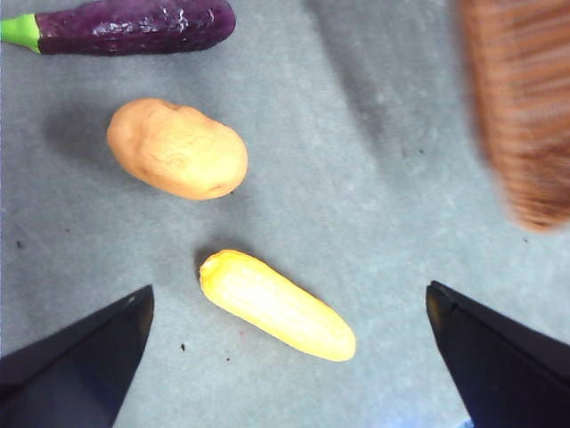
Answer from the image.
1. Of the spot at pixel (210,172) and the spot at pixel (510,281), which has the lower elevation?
The spot at pixel (510,281).
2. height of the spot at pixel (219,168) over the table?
2.1 in.
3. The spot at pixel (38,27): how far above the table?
0.9 in.
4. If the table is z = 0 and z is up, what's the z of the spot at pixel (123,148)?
1.7 in.
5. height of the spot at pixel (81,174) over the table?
0.0 in.
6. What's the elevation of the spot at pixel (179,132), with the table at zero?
2.2 in.
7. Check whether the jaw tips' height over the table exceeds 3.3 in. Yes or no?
Yes.
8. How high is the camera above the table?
12.1 in.
